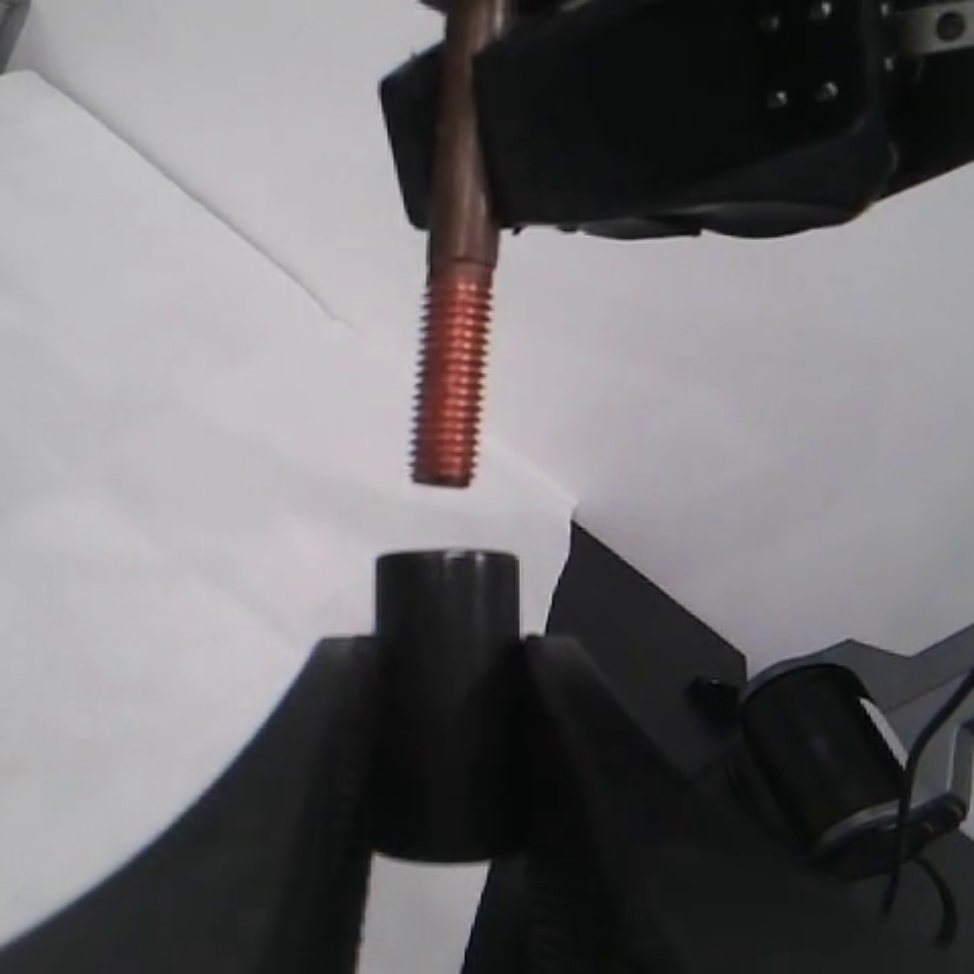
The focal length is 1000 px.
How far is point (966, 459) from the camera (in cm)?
70.4
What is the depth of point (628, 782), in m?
0.083
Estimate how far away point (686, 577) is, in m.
0.816
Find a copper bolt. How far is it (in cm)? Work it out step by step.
Location: (461, 224)
Edges: (428, 240), (499, 245)
Size in the image = √((499 − 428)² + (245 − 240)²) = 71 px
True size ≈ 1.0 cm
Distance = focal length × true size / size in the image = 1000 × 1.0 / 71 = 14.1 cm
